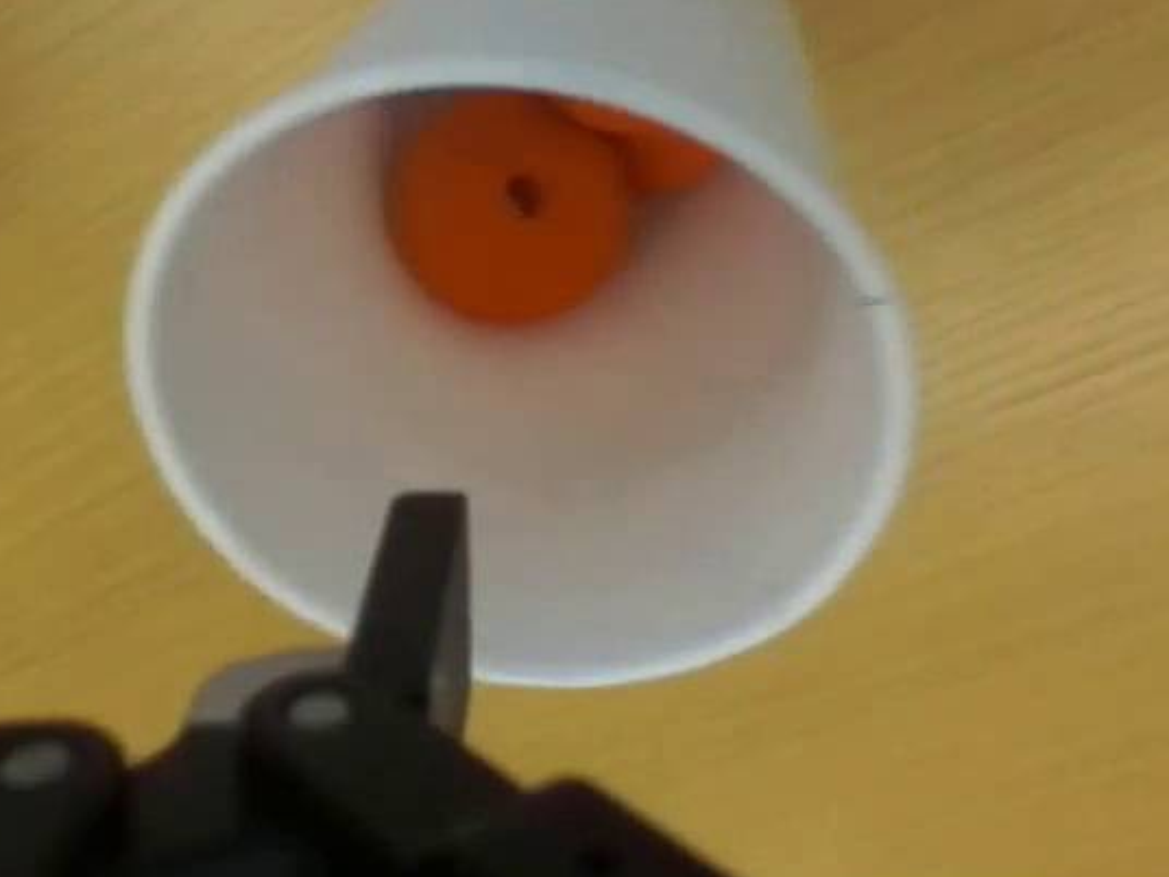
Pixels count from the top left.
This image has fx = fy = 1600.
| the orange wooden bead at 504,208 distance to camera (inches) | 9.8 |
